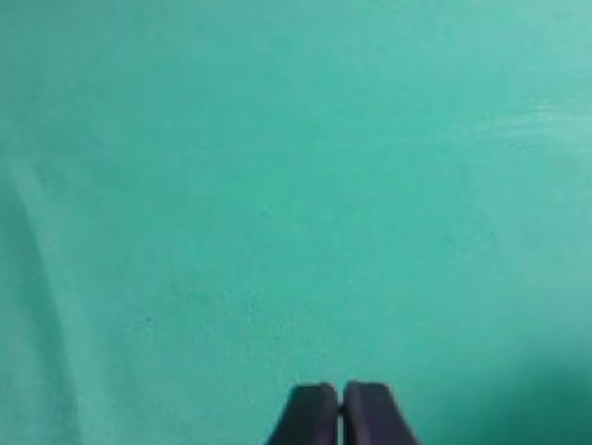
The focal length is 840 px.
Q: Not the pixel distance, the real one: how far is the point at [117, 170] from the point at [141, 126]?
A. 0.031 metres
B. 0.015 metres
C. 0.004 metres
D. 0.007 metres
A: A
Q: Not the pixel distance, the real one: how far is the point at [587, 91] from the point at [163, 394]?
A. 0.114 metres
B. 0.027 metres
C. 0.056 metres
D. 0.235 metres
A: D
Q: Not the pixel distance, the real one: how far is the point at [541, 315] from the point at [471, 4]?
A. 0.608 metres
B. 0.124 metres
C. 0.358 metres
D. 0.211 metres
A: D
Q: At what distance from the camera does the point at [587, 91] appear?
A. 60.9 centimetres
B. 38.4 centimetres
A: B
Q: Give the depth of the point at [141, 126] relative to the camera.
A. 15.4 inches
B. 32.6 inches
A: A
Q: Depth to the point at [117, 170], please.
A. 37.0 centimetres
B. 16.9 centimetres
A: A
